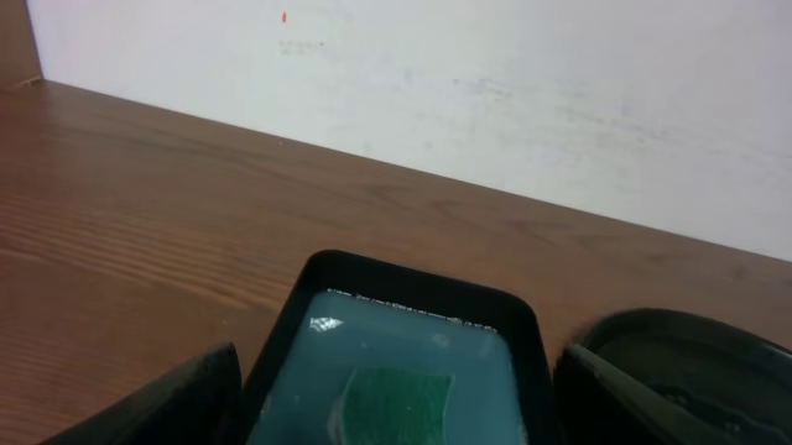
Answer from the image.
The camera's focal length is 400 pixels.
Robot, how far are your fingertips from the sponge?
7.5in.
